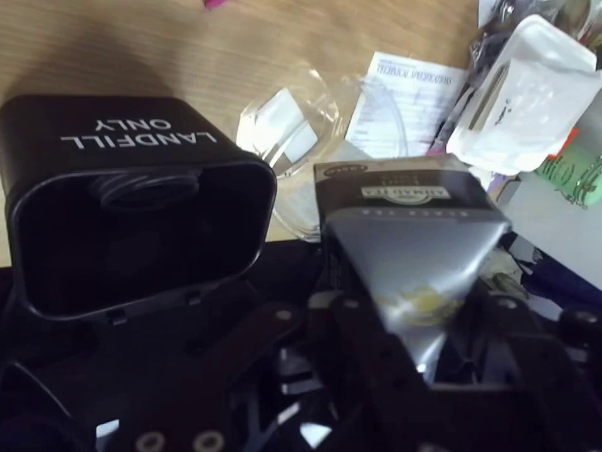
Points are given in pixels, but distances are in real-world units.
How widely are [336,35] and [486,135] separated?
266 mm

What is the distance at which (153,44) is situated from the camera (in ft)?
1.379

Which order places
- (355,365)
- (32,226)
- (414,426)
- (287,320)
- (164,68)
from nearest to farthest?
(414,426), (355,365), (287,320), (32,226), (164,68)

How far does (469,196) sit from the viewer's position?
5.92 inches

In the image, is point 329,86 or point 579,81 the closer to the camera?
point 329,86

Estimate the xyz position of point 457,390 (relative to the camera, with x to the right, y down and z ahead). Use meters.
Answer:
(0.033, 0.034, 0.094)

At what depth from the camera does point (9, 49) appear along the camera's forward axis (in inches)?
14.47

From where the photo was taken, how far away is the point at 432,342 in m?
0.141

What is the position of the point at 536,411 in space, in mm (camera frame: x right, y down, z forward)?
(43, 34, 81)

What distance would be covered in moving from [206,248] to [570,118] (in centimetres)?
56.7

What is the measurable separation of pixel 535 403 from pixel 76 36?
0.422 metres

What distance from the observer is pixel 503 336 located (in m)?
0.107

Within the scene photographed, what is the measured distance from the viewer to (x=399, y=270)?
0.451ft

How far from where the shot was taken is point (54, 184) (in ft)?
0.906

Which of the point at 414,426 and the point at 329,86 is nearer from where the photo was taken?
the point at 414,426

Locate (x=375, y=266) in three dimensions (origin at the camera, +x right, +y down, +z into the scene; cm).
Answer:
(2.3, 1.2, 13.8)

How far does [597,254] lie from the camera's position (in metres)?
0.818

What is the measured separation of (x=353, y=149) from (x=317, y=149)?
49mm

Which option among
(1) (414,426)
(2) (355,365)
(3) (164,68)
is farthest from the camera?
(3) (164,68)

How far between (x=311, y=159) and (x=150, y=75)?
225 millimetres

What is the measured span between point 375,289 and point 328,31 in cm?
43.9

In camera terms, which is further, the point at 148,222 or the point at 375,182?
the point at 148,222

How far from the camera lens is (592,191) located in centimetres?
79.5
